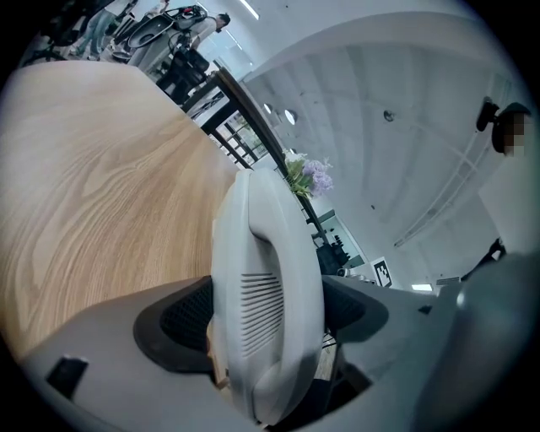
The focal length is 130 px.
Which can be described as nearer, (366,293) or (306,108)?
(366,293)

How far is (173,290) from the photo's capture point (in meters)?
0.07

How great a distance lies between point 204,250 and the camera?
0.21 m

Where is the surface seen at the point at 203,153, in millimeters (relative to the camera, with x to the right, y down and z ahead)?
(-228, -222, 394)

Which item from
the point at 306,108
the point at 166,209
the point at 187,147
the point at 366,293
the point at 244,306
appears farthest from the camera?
the point at 306,108

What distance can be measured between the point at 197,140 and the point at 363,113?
3.92 metres

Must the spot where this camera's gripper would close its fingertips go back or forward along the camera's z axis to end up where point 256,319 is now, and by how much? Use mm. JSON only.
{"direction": "back", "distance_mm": 24}

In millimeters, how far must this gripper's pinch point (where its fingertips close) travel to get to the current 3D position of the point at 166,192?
225

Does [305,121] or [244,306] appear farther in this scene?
[305,121]

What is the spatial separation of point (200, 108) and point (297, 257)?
6.509ft

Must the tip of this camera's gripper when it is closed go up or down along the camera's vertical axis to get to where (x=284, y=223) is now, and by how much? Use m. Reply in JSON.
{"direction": "up", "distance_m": 0.048}

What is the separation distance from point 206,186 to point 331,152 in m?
5.68

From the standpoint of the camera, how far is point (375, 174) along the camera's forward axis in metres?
3.26

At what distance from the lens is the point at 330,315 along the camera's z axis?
0.277 ft

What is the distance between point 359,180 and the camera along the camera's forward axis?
4.18 m

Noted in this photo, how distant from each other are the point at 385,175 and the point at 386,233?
255.1cm

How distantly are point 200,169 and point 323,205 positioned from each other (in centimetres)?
680.9

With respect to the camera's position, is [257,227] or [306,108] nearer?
[257,227]

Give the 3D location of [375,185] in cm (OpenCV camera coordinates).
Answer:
(360.7, -104.8, 349.8)

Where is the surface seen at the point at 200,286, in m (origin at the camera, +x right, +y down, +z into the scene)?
(-0.054, 0.055, 0.086)

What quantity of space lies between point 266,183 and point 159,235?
165 mm

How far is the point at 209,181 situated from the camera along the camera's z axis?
0.34 meters

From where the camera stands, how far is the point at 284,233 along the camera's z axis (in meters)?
0.09

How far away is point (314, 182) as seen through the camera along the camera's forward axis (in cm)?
33.6

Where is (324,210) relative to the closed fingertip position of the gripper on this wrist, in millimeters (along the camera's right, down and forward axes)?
(2926, -356, 6294)

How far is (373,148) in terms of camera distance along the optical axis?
2.72 metres

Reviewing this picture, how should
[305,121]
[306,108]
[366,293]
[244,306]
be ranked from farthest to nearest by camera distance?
[305,121] > [306,108] > [244,306] > [366,293]
